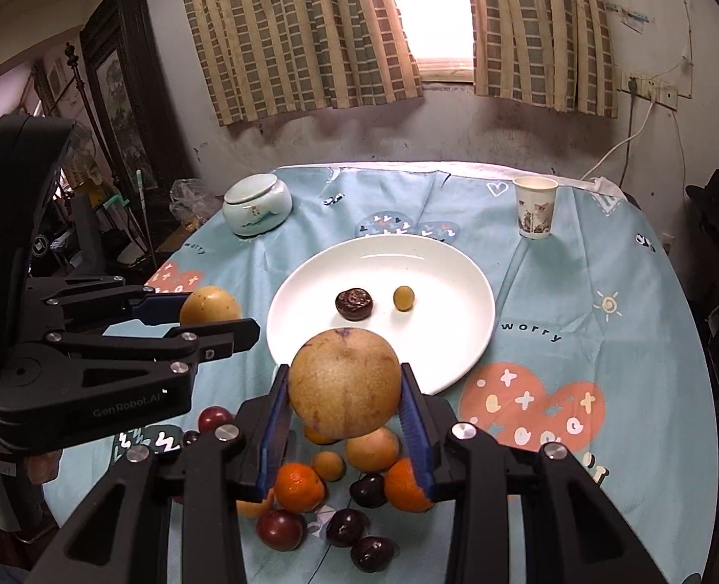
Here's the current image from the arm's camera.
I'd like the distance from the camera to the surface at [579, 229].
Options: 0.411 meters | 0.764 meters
0.411 meters
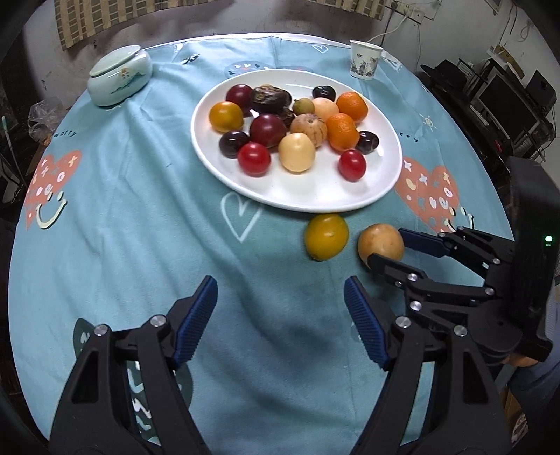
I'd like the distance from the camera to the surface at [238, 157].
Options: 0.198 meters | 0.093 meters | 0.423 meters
0.198 meters
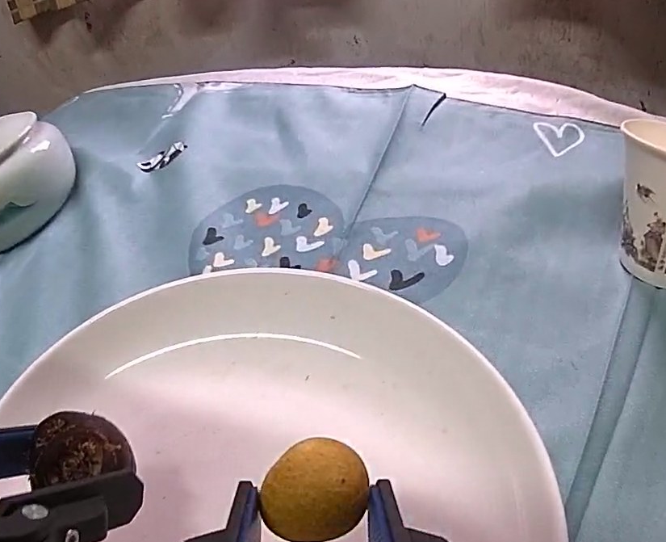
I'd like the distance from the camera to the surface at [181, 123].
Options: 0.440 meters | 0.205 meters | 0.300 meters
0.440 meters
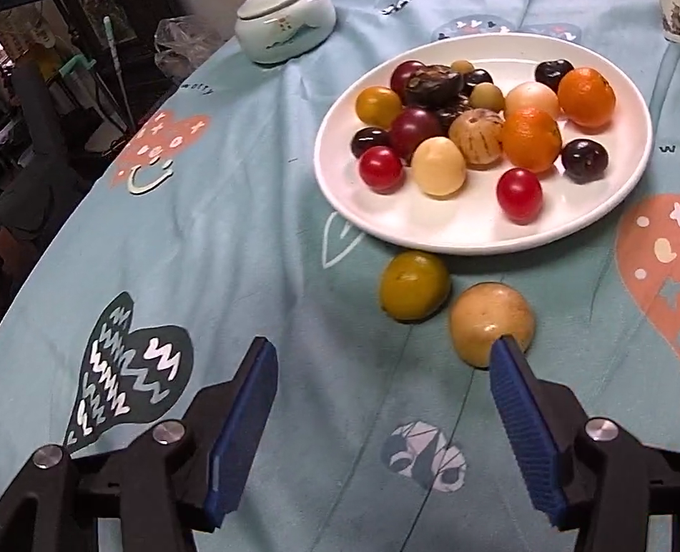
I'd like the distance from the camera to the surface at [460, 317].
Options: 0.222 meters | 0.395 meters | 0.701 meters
0.222 meters
